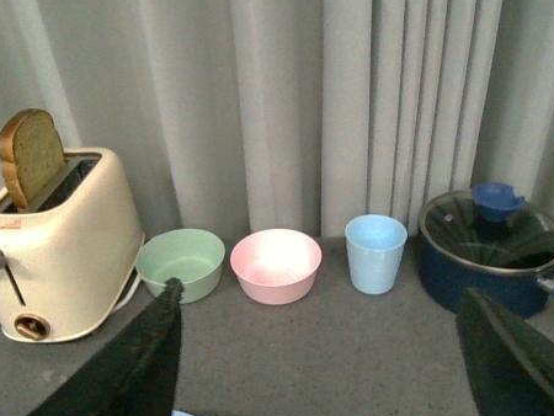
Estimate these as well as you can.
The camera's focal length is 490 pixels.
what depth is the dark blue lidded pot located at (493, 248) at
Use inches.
Around 22.1 in.
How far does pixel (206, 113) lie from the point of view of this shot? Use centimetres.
Estimated at 64.7 cm.
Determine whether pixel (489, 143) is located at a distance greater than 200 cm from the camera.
No.
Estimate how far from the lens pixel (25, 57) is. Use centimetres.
Approximately 61.9 cm.
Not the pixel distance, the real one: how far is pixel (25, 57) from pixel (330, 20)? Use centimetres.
About 39.1 cm, straight-line.
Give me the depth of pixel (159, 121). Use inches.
Somewhere near 25.9 in.
